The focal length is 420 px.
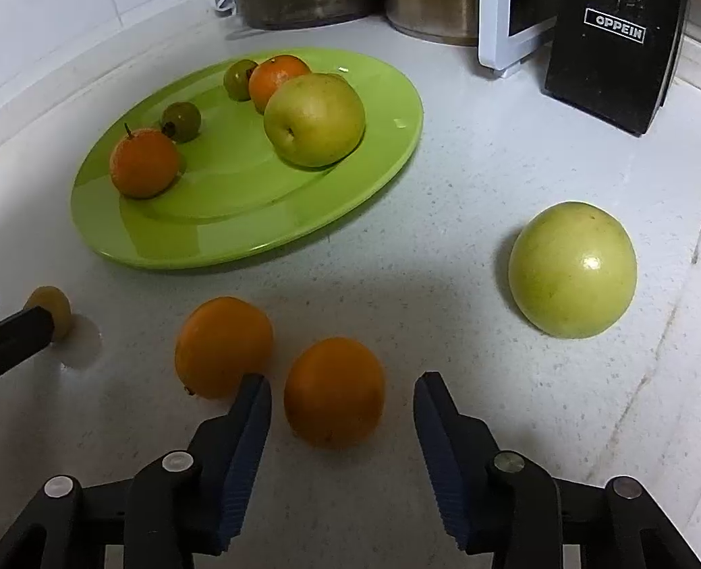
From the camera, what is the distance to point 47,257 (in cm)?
20.9

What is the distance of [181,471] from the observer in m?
0.071

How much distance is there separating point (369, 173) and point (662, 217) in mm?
161

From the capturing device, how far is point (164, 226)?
191mm

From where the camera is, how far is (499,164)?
210mm

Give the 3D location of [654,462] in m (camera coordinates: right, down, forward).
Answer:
(0.110, 0.065, 0.110)

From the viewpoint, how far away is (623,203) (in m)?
0.185

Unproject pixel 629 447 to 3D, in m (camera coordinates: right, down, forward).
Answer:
(0.100, 0.059, 0.116)

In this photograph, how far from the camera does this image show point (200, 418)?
0.468 ft

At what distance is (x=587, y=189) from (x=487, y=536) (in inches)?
7.56

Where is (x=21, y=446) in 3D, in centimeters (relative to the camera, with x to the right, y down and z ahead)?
(-15.1, 7.7, 13.6)

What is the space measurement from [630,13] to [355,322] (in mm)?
246

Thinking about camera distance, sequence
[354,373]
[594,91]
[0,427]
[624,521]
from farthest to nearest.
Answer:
[594,91] > [0,427] > [354,373] > [624,521]

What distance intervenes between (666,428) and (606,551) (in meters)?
0.098

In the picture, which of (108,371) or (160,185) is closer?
(108,371)

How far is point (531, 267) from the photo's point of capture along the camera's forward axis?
0.132 meters

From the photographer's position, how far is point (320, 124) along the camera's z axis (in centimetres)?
18.3

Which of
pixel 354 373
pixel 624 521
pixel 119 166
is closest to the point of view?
pixel 624 521

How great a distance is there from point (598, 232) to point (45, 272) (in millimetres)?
277

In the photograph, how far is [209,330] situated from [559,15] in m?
0.277

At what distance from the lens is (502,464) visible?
0.074 meters

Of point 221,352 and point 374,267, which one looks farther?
point 374,267

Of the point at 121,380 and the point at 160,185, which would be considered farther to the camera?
the point at 160,185
